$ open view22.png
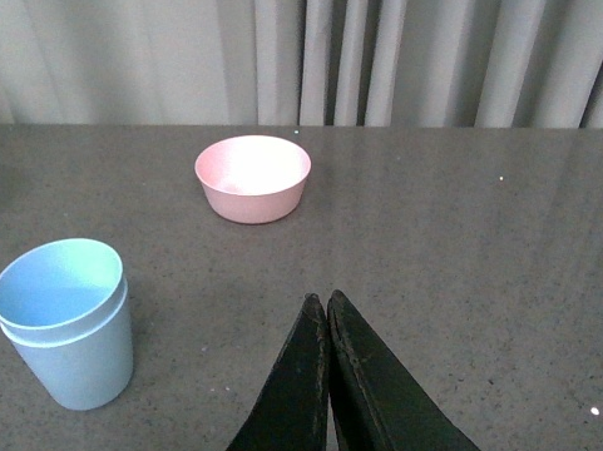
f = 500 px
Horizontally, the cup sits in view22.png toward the left.
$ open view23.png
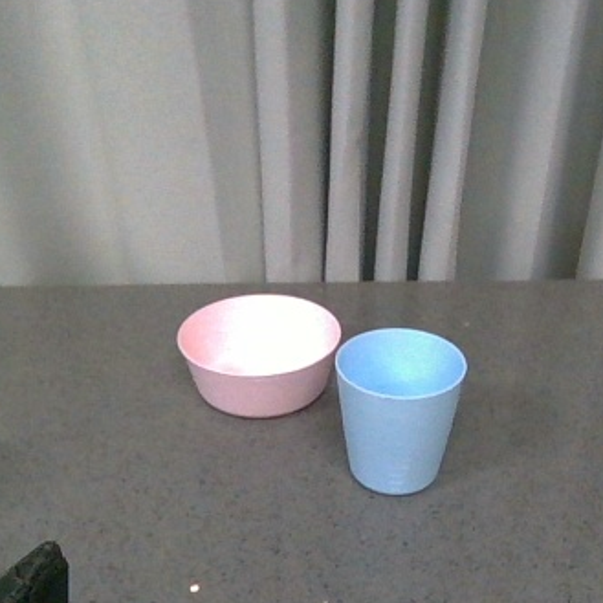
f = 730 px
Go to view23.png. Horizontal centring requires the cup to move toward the left.
